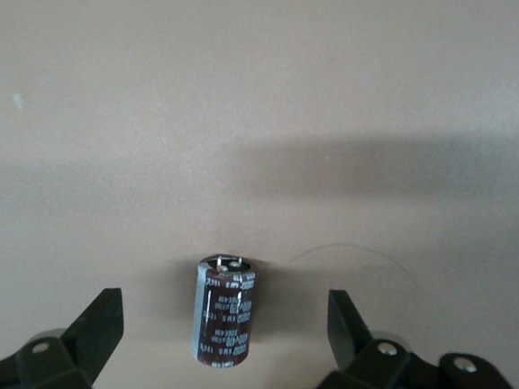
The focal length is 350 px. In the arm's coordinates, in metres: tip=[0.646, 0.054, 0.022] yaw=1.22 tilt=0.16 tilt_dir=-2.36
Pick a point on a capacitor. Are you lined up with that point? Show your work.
Capacitor: at (223, 317)
Where the gripper would land: (225, 308)
Error right in the image ≈ -0.001 m
Error up in the image ≈ -0.004 m
Image right, in the arm's axes = (cos(yaw), sin(yaw)) = (cos(1.22), sin(1.22)) = (0.344, 0.939)
Image up, in the arm's axes = (-sin(yaw), cos(yaw)) = (-0.939, 0.344)
Move = error right × image right + error up × image up = -0.001 × (0.344, 0.939) + (-0.004) × (-0.939, 0.344) = (0.003, -0.002) m
Goal = tip + move = (0.646, 0.054) + (0.003, -0.002) = (0.649, 0.052) m
Distance to move = √(0.003² + (-0.002)²) = 0.004 m
Lined up (within 0.02 m)? 0.004 < 0.02, so yes
